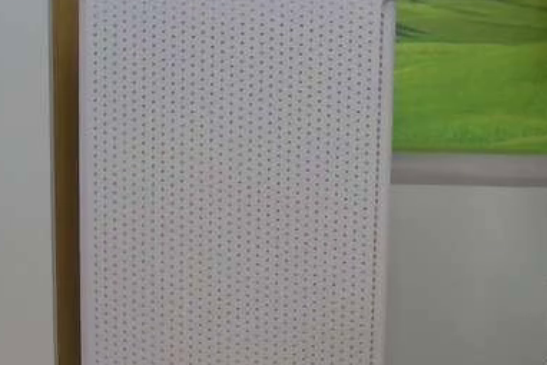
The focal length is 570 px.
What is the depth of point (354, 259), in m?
1.005
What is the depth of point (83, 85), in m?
0.988
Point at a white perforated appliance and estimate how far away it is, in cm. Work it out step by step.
Pixel: (238, 65)
Edge pixels: (82, 224), (384, 224)
Apparent size = 384 - 82 = 302 px
Physical size ~ 53.8 cm
Distance from the camera = focal length * physical size / apparent size = 570 * 53.8 / 302 = 101.5 cm
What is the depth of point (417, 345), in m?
1.555
